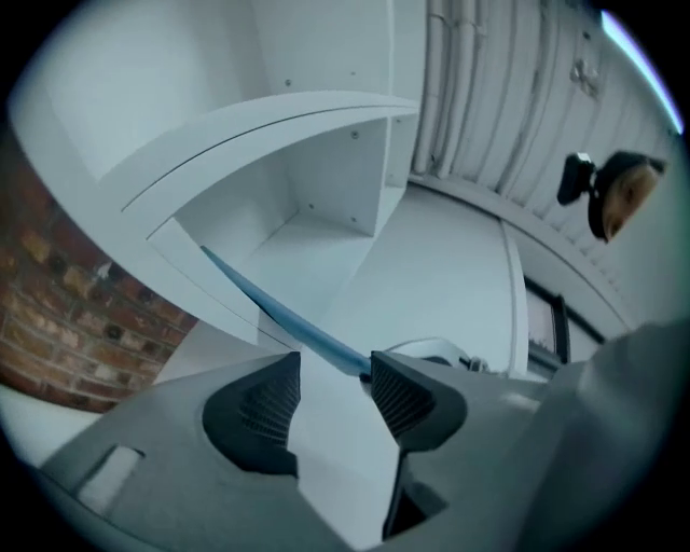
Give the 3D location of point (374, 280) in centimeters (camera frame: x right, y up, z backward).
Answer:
(14.2, -3.2, -70.2)

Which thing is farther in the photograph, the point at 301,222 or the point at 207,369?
the point at 301,222

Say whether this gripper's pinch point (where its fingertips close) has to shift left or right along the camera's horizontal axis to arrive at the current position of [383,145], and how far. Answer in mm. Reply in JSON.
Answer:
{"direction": "right", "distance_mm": 59}

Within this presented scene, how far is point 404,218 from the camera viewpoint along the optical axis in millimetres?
957

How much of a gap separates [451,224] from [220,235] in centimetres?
118.7

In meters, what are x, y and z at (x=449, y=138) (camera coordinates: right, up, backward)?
(0.620, 0.784, -0.682)

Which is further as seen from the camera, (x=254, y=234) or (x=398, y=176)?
(x=398, y=176)

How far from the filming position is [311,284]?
12.99 inches

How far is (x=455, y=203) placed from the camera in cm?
109.9

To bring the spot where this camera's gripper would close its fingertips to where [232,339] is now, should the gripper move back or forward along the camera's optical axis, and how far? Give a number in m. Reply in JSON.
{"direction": "forward", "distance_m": 0.165}

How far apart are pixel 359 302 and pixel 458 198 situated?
128.7 cm

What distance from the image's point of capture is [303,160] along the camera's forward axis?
12.36 inches

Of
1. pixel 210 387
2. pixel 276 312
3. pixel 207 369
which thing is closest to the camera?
pixel 210 387

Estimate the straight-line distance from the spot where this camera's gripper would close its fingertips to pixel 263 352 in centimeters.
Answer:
23.3

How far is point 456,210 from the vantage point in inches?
40.78

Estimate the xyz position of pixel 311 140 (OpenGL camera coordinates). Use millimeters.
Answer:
(-61, 265, -270)

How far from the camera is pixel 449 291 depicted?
66.2 centimetres

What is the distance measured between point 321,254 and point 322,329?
0.33 m

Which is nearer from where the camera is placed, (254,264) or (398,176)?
(254,264)

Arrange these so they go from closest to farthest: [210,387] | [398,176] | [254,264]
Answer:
[210,387] < [254,264] < [398,176]

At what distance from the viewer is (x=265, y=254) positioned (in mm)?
375

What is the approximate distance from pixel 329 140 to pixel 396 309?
58.9 centimetres

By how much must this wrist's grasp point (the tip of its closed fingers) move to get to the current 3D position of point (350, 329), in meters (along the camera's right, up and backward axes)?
(0.025, -0.153, -0.474)

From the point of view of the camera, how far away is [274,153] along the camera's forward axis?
11.77 inches

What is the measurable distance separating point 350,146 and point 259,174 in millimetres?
199

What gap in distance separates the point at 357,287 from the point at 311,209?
37.9cm

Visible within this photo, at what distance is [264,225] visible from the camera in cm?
37.7
